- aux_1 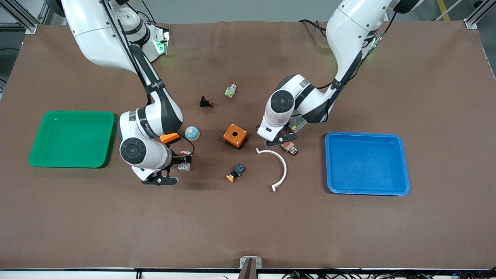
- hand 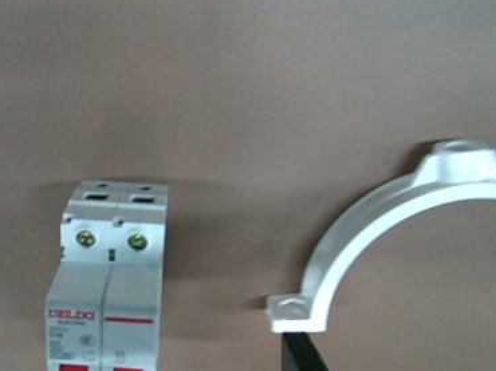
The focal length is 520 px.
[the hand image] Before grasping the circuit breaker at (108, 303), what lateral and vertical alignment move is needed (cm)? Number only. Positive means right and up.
(-0.9, +1.3)

